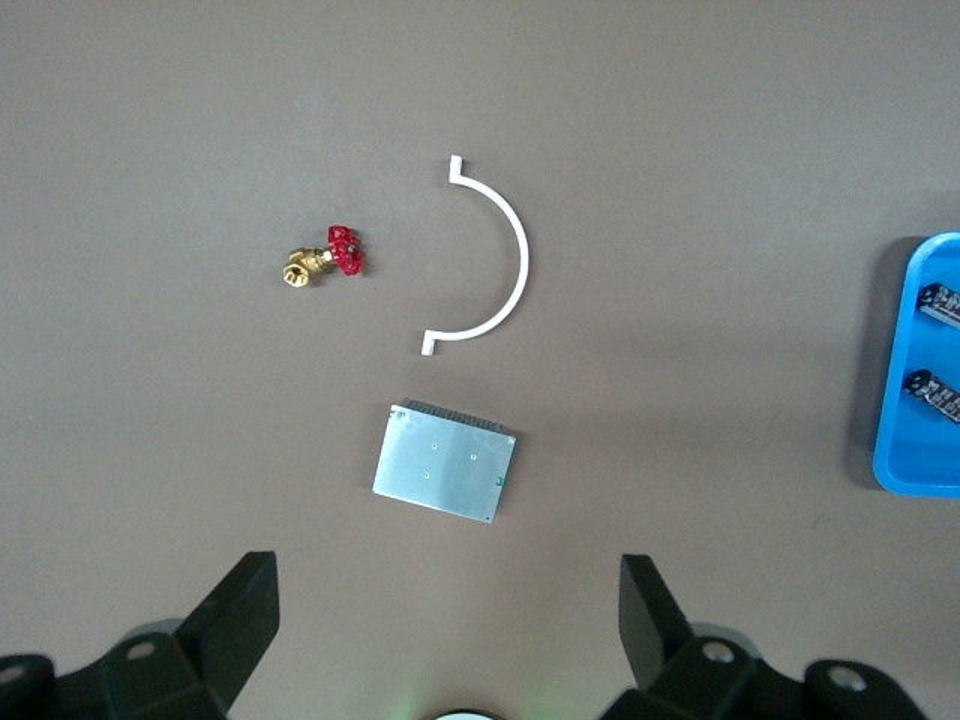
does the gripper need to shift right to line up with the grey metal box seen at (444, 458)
no
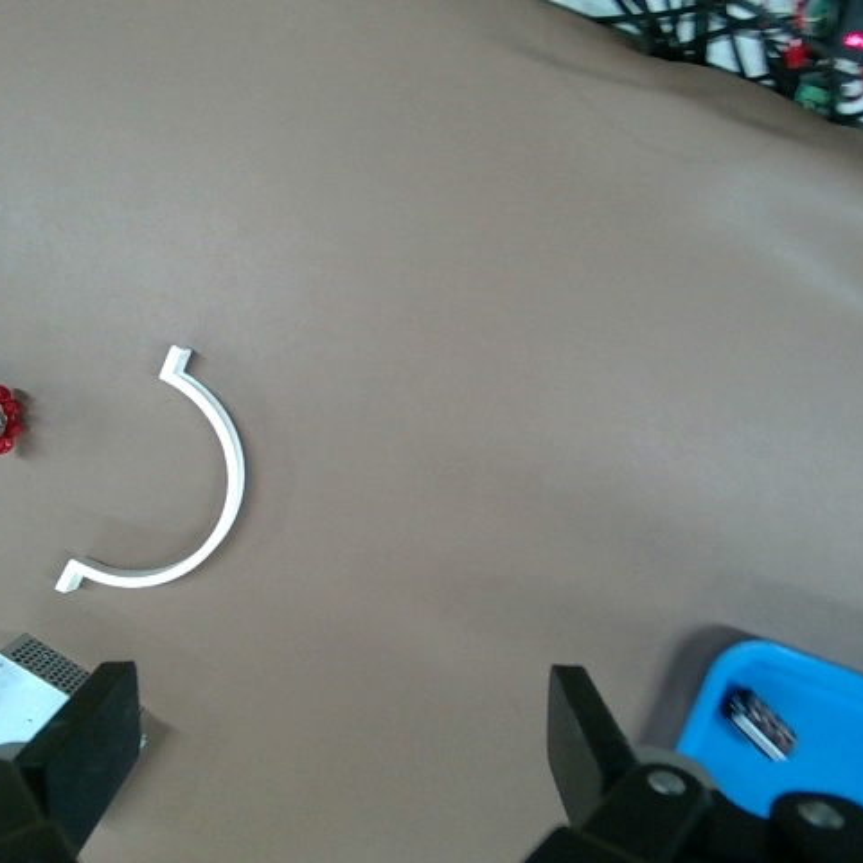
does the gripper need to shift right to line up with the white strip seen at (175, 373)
no
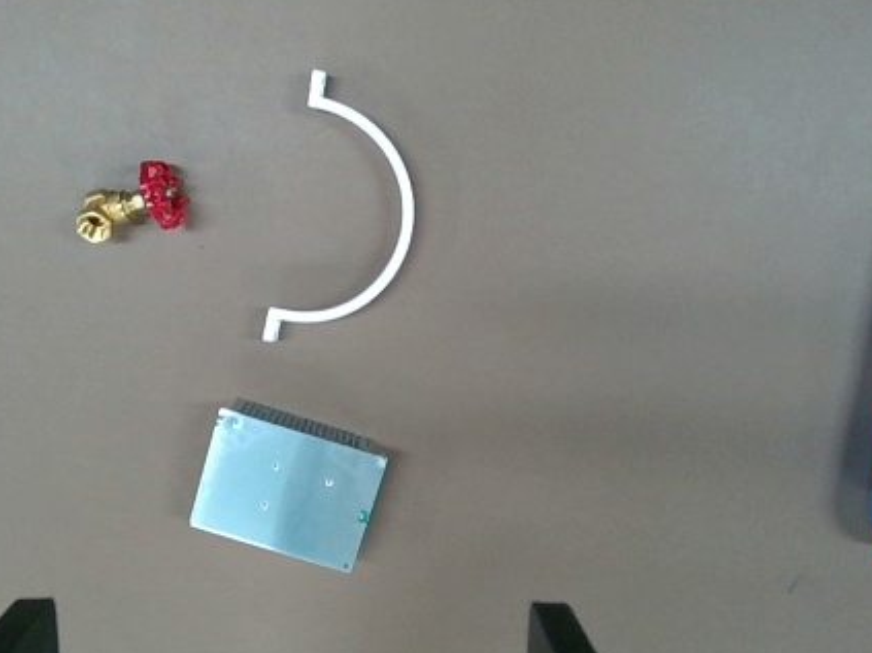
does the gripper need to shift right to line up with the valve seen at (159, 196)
no
